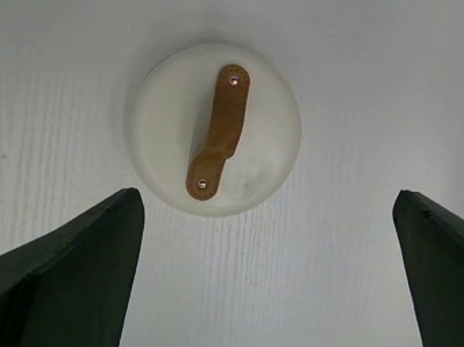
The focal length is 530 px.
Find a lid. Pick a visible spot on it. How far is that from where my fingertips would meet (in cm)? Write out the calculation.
Where the fingertips would meet: at (272, 205), depth ≈ 14.9 cm
Lid: at (256, 146), depth ≈ 32.6 cm
Ahead = object depth - fingertip depth = 32.6 - 14.9 = 17.7 cm
Right of the fingertips ≈ -1.2 cm
Down from the fingertips ≈ -1.4 cm
Total distance = √(ahead² + right² + down²) = √(17.7² + (-1.2)² + (-1.4)²) = 17.8 cm
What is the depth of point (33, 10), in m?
0.308
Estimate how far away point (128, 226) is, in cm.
13.5
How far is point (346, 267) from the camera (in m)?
0.370
